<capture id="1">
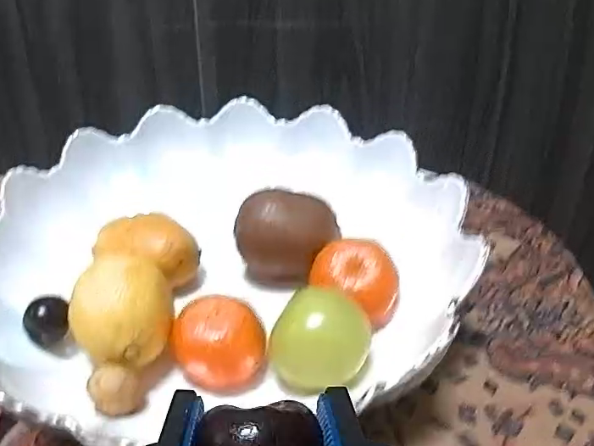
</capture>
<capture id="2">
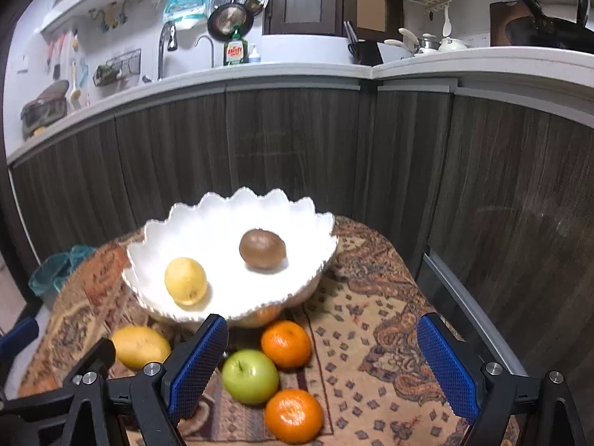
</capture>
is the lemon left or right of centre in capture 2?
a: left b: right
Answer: a
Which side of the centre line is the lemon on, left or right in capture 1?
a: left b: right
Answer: a
